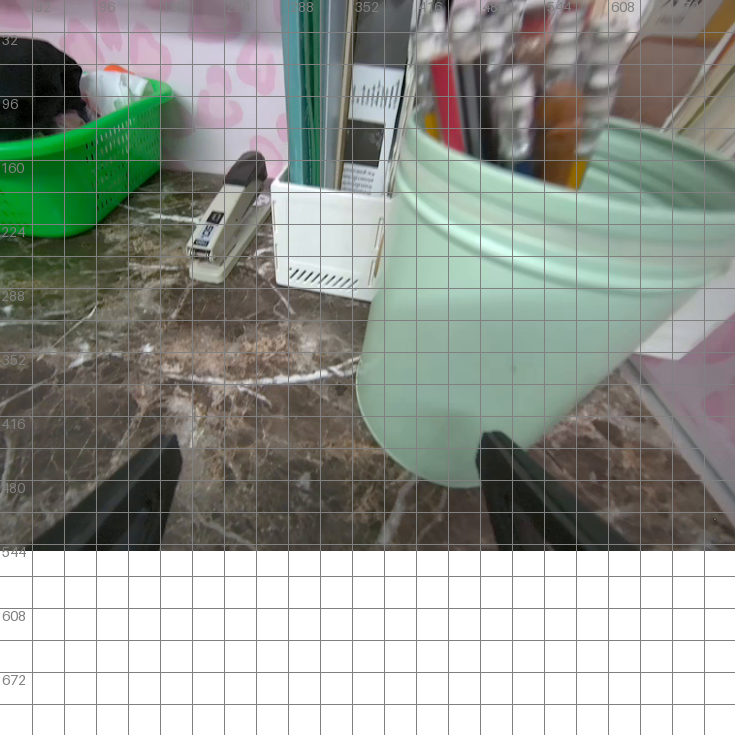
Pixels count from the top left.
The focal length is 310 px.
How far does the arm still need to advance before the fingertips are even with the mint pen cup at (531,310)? 1.8 cm
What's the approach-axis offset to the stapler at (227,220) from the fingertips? 20.8 cm
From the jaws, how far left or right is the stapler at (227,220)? 9.0 cm to the left
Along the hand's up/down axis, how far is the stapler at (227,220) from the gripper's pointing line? 0.5 cm up
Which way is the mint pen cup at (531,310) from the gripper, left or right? right
